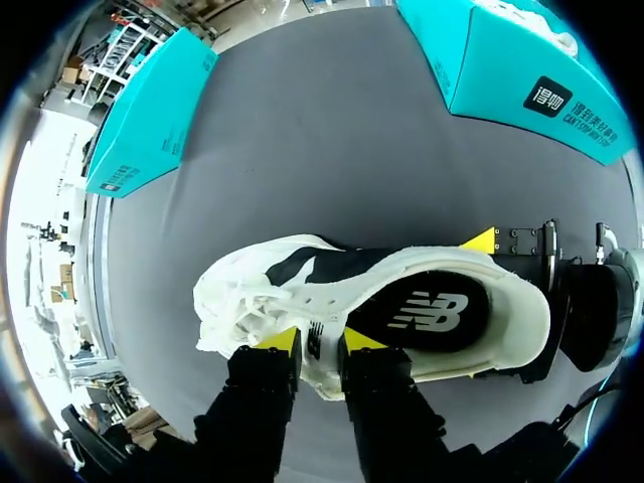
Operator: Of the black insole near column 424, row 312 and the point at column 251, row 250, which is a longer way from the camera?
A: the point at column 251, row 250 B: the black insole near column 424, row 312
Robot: A
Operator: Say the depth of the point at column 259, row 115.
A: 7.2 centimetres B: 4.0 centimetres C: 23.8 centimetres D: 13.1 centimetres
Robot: C
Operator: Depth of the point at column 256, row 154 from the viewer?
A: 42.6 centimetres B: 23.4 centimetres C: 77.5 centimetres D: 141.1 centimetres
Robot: B
